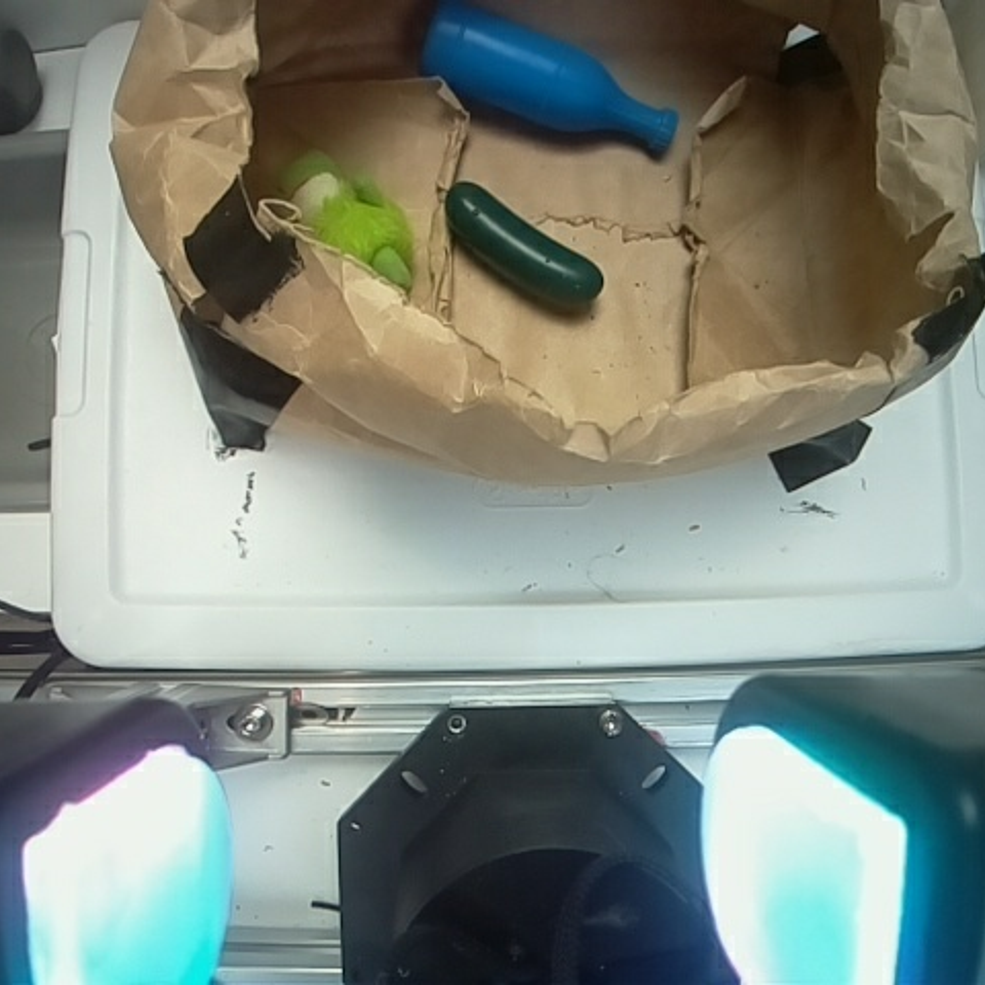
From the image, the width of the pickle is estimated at 0.024 metres.
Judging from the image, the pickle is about 0.074 metres long.
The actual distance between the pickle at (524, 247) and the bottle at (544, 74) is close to 0.073 metres.
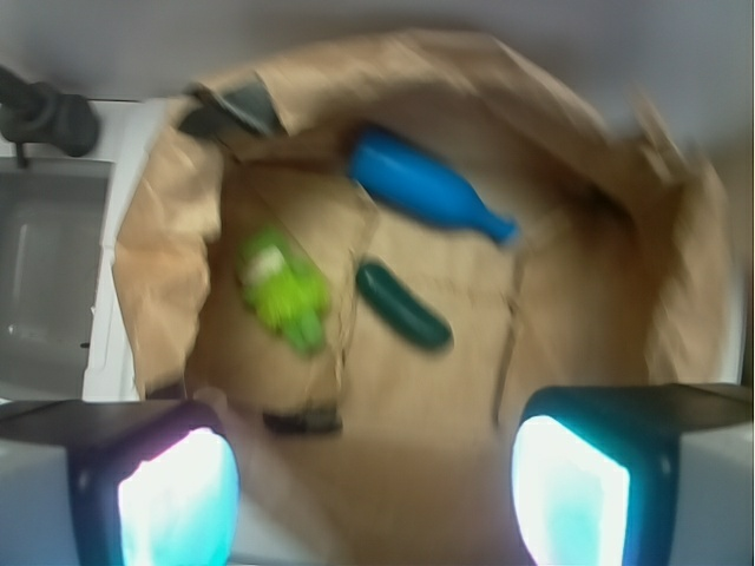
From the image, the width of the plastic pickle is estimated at 0.025 metres.
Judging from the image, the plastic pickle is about 0.072 metres long.
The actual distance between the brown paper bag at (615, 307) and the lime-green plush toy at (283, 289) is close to 0.209 metres.
